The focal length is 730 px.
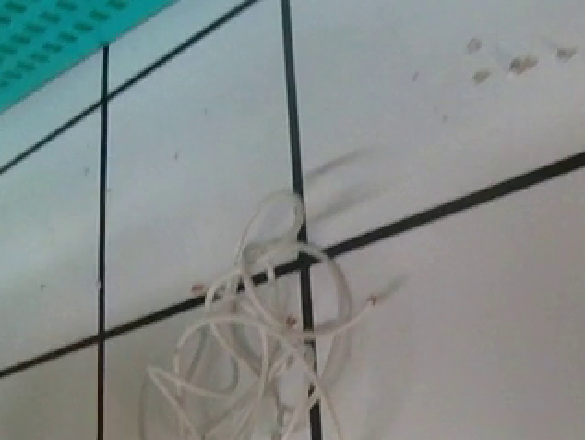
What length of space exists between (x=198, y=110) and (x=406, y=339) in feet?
0.411

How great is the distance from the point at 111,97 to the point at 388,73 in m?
0.142

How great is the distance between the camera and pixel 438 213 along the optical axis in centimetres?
18.4

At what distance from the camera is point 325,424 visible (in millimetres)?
191

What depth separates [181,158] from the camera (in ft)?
0.869

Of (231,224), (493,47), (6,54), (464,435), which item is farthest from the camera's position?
(6,54)

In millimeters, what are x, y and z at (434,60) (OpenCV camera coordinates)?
(38, -43, 199)

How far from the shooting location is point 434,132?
192 mm

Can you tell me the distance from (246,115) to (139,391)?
0.099m

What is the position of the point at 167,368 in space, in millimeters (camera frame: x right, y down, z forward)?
(-41, 49, 241)

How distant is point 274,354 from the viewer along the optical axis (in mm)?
210

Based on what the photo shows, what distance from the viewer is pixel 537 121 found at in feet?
0.565

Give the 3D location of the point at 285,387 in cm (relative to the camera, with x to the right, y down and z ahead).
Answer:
(-0.2, 4.7, 20.4)

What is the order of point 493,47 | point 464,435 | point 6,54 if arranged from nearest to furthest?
point 464,435
point 493,47
point 6,54

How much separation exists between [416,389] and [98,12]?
192mm

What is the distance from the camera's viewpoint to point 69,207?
310mm

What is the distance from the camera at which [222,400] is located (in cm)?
22.0

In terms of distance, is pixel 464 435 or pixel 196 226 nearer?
pixel 464 435

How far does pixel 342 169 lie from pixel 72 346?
0.137 m

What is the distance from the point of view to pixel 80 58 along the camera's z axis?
0.325 metres

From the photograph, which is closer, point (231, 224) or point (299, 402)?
point (299, 402)

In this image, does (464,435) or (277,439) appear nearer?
(464,435)
